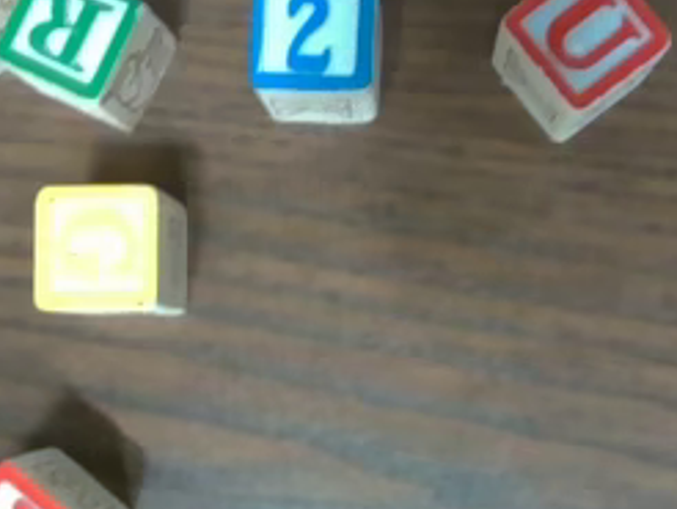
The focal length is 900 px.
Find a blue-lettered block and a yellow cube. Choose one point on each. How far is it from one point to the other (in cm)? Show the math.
Blue-lettered block: at (317, 4), depth ≈ 21.5 cm
Yellow cube: at (108, 226), depth ≈ 21.5 cm
Gap across the image ≈ 7.3 cm
Depth gap = 21.5 - 21.5 = 0.0 cm
Total distance = √(gap across the image² + depth gap²) = √(7.3² + 0.0²) = 7.3 cm
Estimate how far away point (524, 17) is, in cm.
21.3
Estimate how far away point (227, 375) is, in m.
0.24
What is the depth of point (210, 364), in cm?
24.4
